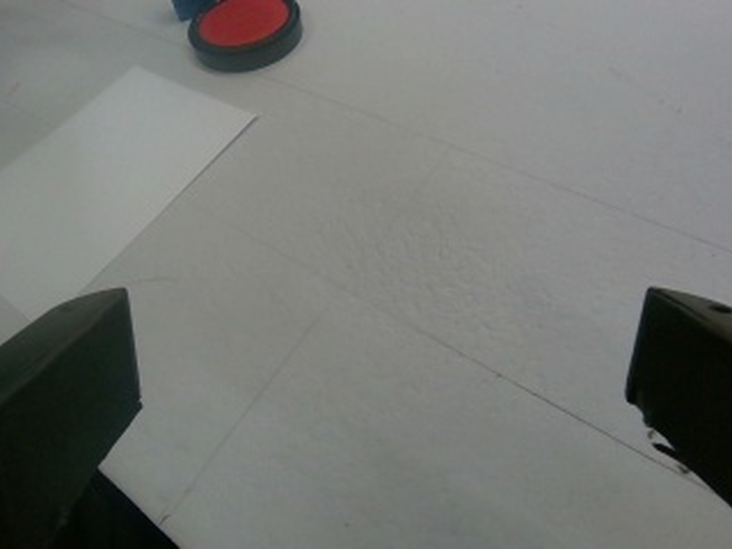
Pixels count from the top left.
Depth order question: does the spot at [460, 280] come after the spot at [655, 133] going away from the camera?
no

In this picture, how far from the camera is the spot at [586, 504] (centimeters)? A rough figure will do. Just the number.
16

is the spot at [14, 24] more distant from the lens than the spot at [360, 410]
yes

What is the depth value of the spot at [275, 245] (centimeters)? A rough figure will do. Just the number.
22

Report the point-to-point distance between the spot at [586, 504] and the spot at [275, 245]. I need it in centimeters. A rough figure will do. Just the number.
15

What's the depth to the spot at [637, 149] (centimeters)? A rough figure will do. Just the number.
23

